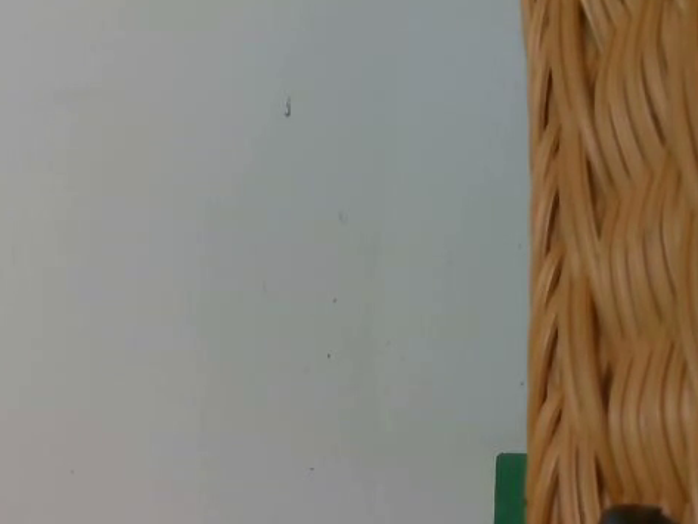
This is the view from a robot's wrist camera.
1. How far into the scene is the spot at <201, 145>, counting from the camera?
~11.0 inches.
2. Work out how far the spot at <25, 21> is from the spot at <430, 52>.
~5.3 inches.
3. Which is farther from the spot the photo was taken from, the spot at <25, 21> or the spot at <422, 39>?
The spot at <422, 39>.
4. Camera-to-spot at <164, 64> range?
~11.0 inches.
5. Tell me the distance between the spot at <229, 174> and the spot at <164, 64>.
~1.5 inches.
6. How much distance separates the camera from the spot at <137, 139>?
~10.6 inches.
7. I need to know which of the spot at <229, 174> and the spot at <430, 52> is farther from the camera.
The spot at <430, 52>.
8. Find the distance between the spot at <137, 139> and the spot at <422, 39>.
~4.4 inches.
